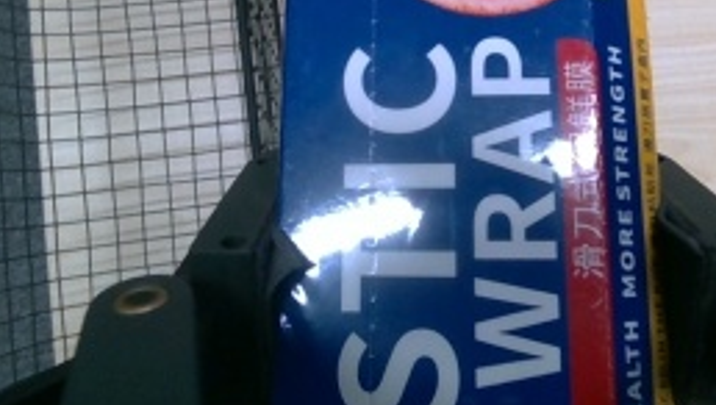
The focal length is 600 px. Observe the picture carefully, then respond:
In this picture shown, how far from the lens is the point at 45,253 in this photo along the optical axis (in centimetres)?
32.8

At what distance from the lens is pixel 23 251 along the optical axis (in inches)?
12.70

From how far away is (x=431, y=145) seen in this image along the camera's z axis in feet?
0.262

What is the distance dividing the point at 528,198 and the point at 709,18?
1.127ft

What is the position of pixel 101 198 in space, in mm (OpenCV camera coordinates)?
(-137, -3, 332)

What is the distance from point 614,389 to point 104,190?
12.15 inches

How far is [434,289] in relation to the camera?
78 mm

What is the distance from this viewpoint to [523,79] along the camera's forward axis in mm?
80

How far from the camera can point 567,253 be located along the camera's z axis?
0.077 meters

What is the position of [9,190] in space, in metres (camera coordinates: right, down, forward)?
(-0.182, -0.007, 0.329)

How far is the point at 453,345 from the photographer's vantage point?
7.7 cm

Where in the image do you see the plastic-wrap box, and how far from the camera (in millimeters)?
(462, 178), 79 millimeters

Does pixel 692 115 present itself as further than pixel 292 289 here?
Yes

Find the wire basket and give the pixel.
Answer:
(142,37)

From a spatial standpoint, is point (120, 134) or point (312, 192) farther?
point (120, 134)

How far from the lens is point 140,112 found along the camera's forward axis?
1.095 ft

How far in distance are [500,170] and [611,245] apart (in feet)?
0.057

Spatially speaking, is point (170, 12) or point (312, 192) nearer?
point (312, 192)
